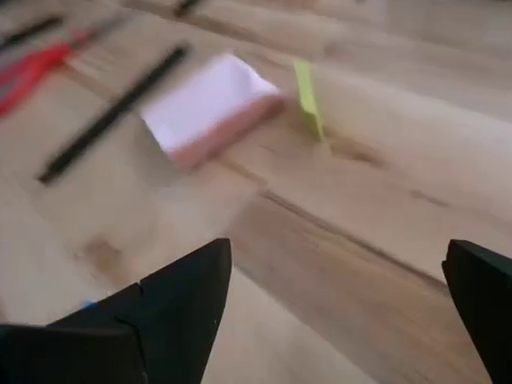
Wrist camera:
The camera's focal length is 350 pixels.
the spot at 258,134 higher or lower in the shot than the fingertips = higher
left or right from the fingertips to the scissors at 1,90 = left
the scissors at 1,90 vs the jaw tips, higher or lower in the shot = higher
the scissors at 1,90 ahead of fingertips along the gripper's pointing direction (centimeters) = 22
